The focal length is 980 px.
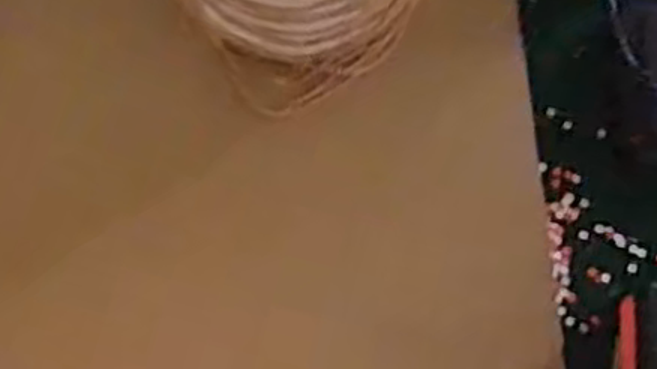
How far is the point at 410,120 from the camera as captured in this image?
23.86 inches

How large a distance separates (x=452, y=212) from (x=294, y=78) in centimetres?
12.3

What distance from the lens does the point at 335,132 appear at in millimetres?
604

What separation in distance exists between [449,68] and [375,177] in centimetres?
8.4

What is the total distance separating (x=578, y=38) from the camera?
1.957 feet

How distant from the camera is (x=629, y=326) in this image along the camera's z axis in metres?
0.53

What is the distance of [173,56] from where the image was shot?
59.7 cm

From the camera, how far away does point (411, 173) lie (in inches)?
23.54

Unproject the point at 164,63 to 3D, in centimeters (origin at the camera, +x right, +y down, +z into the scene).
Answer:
(-10.1, -7.5, 59.7)

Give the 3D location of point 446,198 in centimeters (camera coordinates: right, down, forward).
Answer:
(7.0, 0.8, 59.2)

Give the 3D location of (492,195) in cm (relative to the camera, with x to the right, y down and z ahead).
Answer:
(9.7, 0.6, 58.6)

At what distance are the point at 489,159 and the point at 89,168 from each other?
245 mm

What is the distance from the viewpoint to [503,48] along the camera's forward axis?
2.002 feet

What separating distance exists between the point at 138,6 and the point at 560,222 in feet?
0.94

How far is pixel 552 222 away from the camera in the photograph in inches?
22.87

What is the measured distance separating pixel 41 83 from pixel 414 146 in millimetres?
234

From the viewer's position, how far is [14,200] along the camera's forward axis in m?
0.60

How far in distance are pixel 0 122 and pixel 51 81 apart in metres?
0.04
